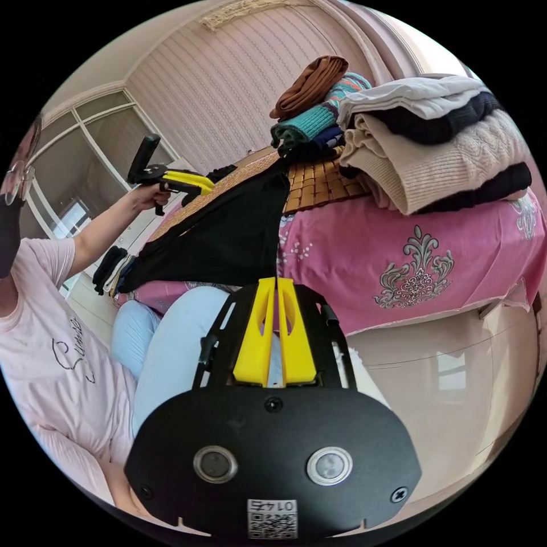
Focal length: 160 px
1. checking depth order, the point at (322, 147) or the point at (395, 377) nearer the camera?
(1) the point at (395, 377) (2) the point at (322, 147)
2
2. closer to camera: the point at (171, 185) or the point at (383, 172)?
(1) the point at (383, 172) (2) the point at (171, 185)
1
3. is the point at (346, 285) nearer to camera compared to the point at (367, 222)
(1) Yes (2) No
2
4. I want to know how far the point at (334, 203) is from the camera.
(1) 191 millimetres (2) 118 millimetres
1
5. Could you tell me how far apart the point at (383, 172) and the point at (334, 203) really are?
(1) 39 millimetres (2) 84 millimetres (3) 58 millimetres (4) 123 millimetres
2
6. Can you measure the point at (171, 185) to the point at (367, 222)?
(1) 336 millimetres (2) 693 millimetres
1
